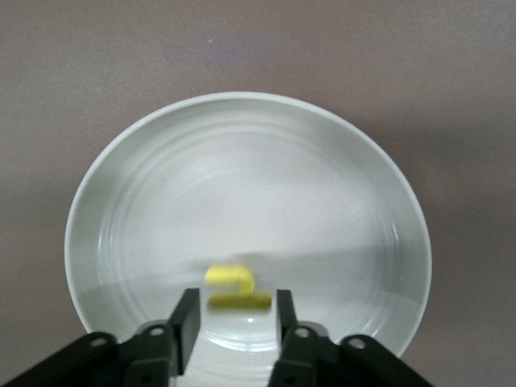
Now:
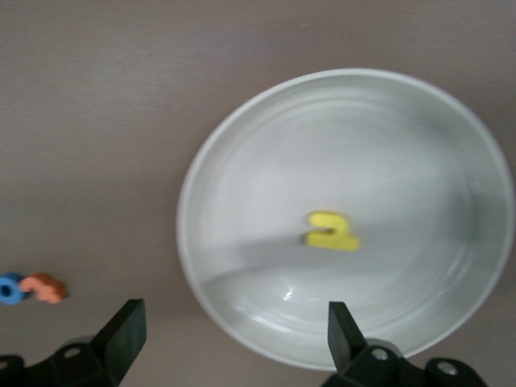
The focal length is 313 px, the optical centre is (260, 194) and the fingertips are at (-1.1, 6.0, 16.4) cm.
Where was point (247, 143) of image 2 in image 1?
[148, 168]
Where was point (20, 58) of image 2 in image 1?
out of view
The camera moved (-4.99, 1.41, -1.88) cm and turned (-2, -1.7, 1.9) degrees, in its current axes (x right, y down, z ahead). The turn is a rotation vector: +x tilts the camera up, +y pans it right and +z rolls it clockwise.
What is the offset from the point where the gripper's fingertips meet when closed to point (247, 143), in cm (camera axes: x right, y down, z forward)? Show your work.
In image 1: (148, 168)
Lens distortion: small
Without the rotation = (148, 168) rotated by (2, 1.7, -1.9) degrees = (157, 161)
Shift in x = 157 − 247 = -90 px
Pixels from centre = 157 − 260 = -103 px
Depth = (focal length × move right − pixels from centre × move ahead) ÷ shift = (313 × (-4.99) − (-103) × (-1.88)) ÷ (-90) = (-1561.87 − 193.64) ÷ (-90) = -1755.51 ÷ (-90) = 19.5 cm
Right of the camera = (x − centre x) × depth ÷ focal length = (247 − 260) × 19.5 ÷ 313 = -0.8 cm
Down from the camera = (y − centre y) × depth ÷ focal length = (143 − 194) × 19.5 ÷ 313 = -3.2 cm
From the fingertips = (right, down, depth) − fingertips = (-0.8, -3.2, 19.5) − (-1.1, 6.0, 16.4) = (0.3, -9.2, 3.1) cm
Would closing now pinch that exact spot? no
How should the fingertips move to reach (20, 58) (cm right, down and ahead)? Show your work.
In image 1: out of view, so can't triangulate
Depth by eye ≈ 19.8 cm
Right of the camera ≈ -15.3 cm
Down from the camera ≈ -8.7 cm
From the fingertips = (right, down, depth) − fingertips = (-15.3, -8.7, 19.8) − (-1.1, 6.0, 16.4) = (-14.2, -14.7, 3.4) cm
Would closing now pinch that exact spot? no
